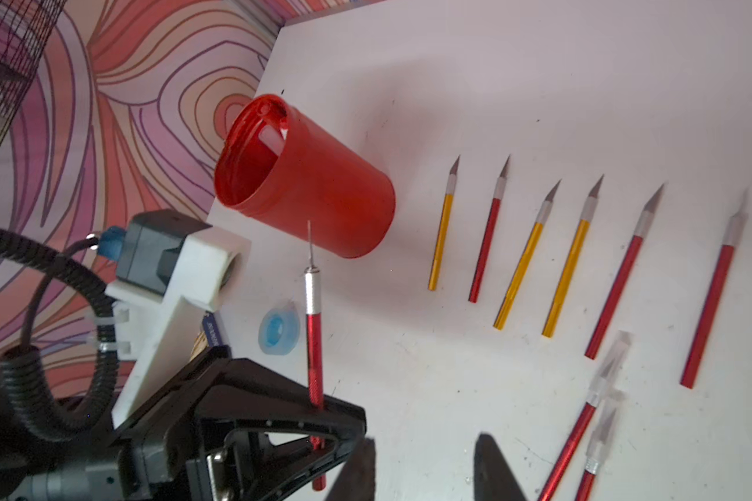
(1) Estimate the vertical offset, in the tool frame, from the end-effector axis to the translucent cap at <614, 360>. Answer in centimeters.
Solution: 11.5 centimeters down
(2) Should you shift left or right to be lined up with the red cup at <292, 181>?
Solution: left
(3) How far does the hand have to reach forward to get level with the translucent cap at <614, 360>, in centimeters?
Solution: 15.4 centimeters
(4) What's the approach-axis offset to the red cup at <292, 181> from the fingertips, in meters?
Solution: 0.252 meters
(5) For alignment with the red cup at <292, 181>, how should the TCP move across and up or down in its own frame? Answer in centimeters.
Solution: 11.6 centimeters left / 2.2 centimeters down
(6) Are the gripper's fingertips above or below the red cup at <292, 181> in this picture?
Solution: below
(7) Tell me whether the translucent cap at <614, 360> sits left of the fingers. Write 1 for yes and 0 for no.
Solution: 0
